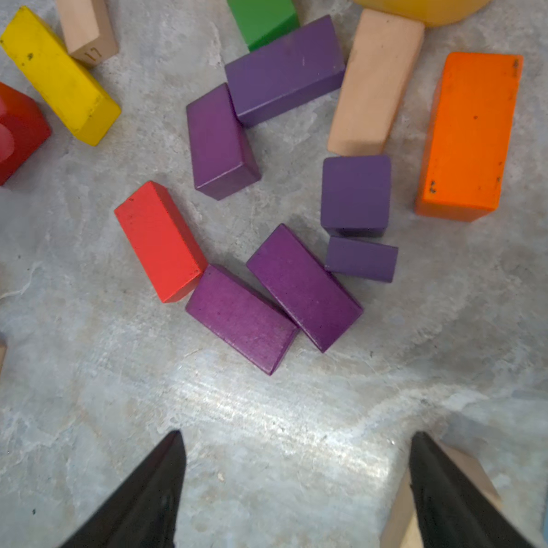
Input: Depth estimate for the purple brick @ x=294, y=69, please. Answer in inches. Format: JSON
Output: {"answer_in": 6.2}
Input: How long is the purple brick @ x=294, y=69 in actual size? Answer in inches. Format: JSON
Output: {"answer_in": 2.3}
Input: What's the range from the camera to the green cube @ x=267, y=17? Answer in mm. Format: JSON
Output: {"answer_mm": 165}
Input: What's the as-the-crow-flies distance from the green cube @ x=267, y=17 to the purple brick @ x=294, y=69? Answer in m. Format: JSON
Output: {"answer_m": 0.034}
